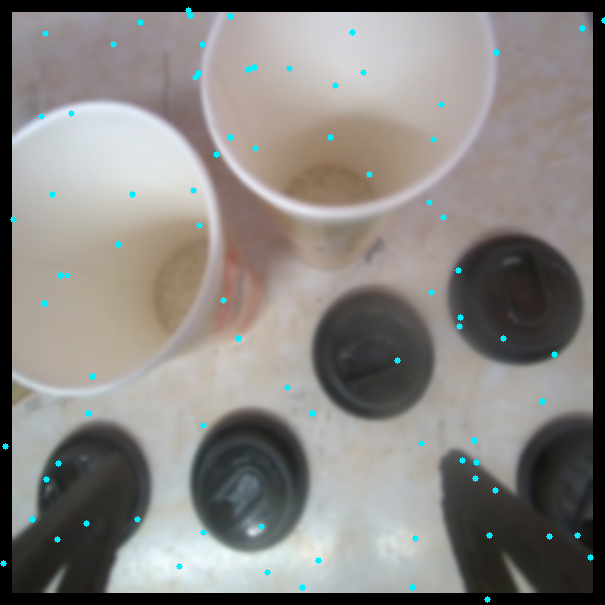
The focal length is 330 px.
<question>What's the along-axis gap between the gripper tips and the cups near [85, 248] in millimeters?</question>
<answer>86 mm ahead.</answer>
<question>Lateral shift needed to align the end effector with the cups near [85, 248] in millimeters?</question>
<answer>Around 95 mm to the left.</answer>
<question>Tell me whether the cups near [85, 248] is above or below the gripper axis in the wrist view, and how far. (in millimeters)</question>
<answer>Should be 38 mm up.</answer>
